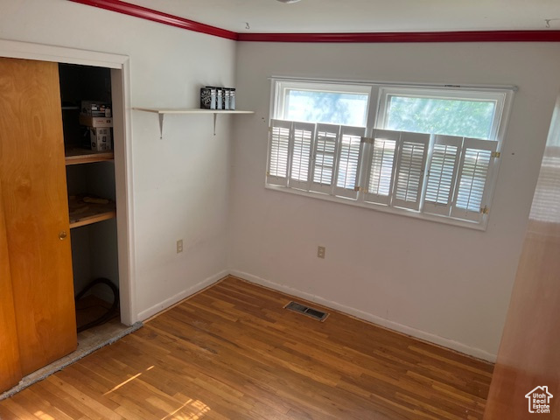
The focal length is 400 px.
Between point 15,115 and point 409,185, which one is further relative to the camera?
point 409,185

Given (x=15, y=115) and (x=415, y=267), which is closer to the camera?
(x=15, y=115)

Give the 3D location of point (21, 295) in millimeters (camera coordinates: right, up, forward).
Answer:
(-1595, -526, 2465)

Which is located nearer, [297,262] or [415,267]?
[415,267]

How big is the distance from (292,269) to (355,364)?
1.17m

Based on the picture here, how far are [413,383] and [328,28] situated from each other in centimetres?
268

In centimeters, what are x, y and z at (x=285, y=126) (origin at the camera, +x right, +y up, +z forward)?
(5, 76, 363)

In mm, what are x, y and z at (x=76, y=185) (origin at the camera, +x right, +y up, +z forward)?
(-1720, 211, 3379)

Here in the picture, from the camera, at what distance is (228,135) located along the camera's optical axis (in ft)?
12.8

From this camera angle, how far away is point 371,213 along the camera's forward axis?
3.38m

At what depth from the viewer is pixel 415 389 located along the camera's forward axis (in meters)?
2.77

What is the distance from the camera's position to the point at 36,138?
237 centimetres

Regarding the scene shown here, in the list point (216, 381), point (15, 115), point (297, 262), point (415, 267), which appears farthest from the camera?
point (297, 262)

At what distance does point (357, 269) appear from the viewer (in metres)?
3.56

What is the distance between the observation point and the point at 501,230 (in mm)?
2912

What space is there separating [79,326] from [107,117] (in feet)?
5.46

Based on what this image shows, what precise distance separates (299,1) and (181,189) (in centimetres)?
187

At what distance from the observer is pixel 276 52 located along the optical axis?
3545 millimetres

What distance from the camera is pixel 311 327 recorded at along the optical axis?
11.3 ft

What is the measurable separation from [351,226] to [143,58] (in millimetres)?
2121

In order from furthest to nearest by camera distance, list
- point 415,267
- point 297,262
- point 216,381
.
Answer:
point 297,262, point 415,267, point 216,381

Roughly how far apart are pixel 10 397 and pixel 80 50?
216 centimetres

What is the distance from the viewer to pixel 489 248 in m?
2.98
